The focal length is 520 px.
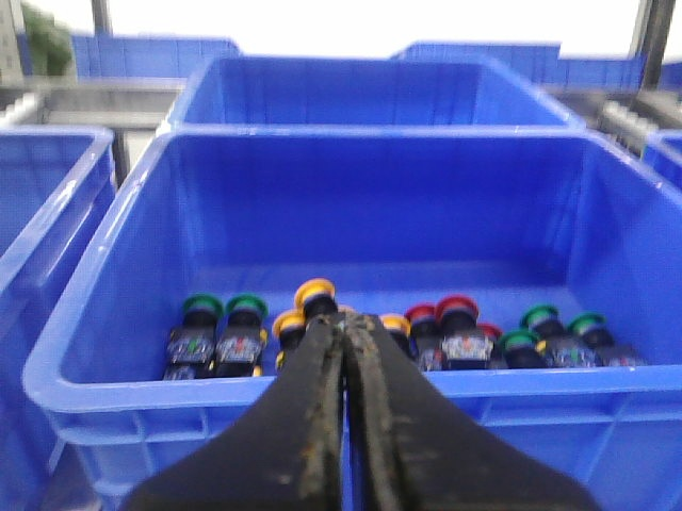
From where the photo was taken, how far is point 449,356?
0.412m

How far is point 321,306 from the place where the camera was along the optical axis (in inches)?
17.55

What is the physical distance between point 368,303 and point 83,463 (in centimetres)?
31.4

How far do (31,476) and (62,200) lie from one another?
181 mm

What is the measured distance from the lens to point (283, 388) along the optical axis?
3.42 inches

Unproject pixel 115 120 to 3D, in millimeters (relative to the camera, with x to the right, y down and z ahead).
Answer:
(-489, -240, 1138)

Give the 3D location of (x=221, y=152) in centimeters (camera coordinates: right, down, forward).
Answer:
(-11.5, -7.5, 49.8)

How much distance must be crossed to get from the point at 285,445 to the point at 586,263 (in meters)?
0.523

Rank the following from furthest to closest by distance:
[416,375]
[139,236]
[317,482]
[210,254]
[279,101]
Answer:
[279,101] → [210,254] → [139,236] → [416,375] → [317,482]

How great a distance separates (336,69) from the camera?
2.585 ft

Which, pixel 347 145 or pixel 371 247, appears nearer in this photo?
pixel 347 145

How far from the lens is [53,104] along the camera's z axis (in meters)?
1.114

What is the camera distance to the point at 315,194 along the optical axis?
1.741ft

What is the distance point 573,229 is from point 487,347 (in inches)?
8.15

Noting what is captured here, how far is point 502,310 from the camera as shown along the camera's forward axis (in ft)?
1.745

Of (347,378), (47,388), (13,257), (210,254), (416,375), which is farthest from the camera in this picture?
(210,254)

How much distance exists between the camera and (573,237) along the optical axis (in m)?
0.550

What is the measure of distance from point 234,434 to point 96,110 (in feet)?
3.978

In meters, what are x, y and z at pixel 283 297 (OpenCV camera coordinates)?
(-0.059, 0.067, 0.533)

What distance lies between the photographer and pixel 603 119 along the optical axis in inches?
46.95

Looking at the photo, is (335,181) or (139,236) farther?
(335,181)

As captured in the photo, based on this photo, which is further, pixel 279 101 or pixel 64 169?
pixel 279 101

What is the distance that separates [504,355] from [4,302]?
37.2cm
